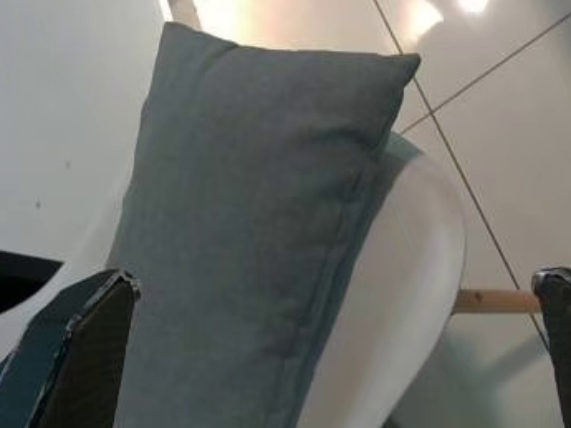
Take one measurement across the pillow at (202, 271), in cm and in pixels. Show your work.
True span ≈ 21.1 cm
Edge pixels: (112, 245), (336, 311)
Apparent span = √((336 − 112)² + (311 − 245)²) = 234 px
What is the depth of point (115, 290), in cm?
9.9
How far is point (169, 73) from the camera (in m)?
0.62
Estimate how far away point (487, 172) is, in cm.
94.4
